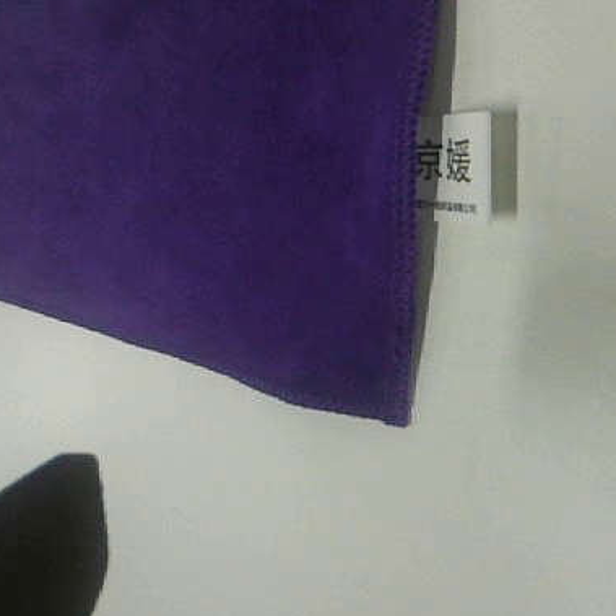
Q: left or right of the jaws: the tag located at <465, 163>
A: right
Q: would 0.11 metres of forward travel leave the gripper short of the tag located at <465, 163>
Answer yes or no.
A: no
